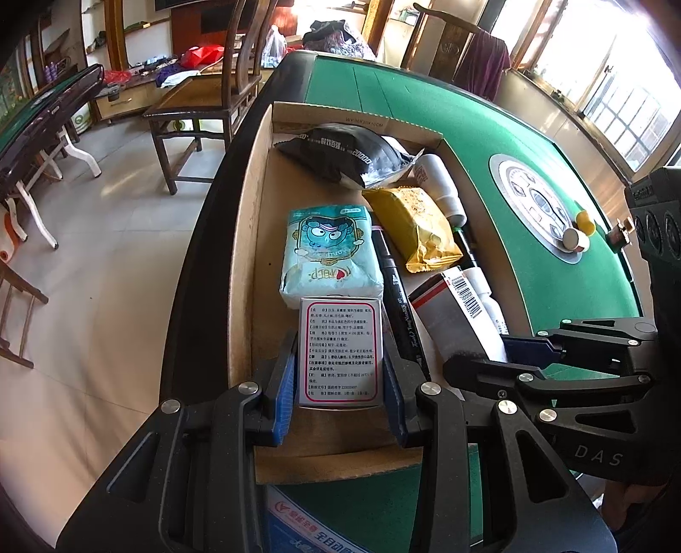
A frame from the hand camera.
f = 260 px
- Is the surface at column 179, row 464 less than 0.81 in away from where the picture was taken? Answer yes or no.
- No.
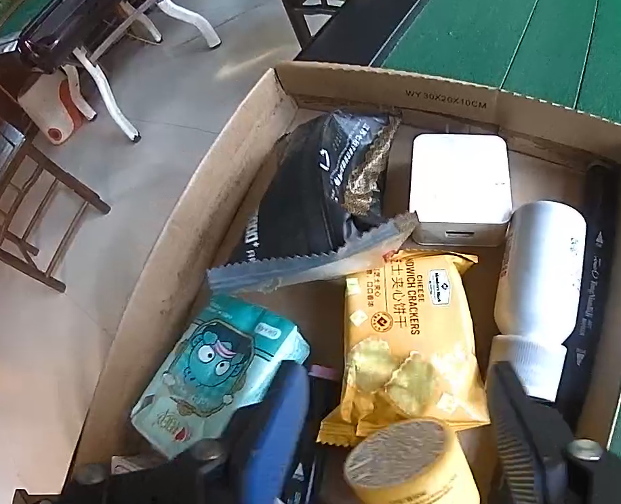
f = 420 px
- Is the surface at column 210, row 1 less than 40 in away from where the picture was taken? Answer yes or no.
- No.
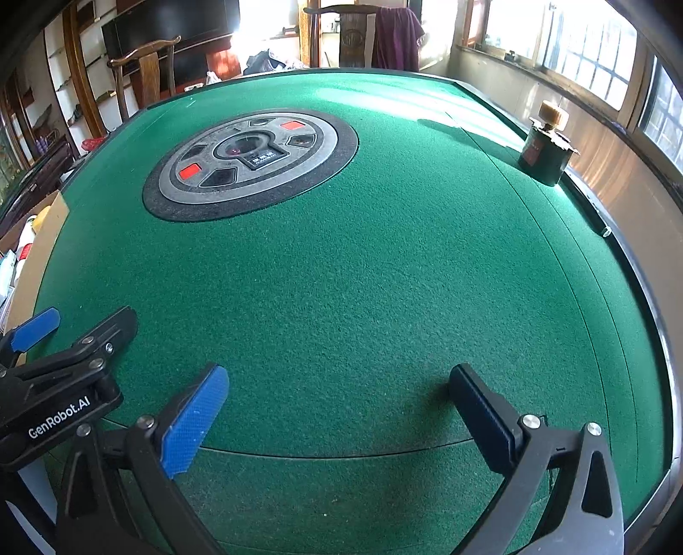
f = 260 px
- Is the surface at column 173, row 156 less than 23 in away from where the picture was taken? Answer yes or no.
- Yes.
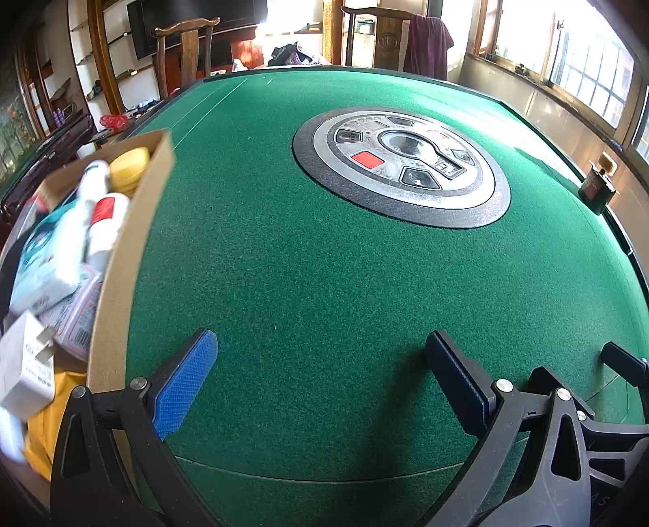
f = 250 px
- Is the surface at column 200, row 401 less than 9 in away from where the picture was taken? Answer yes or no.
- Yes.
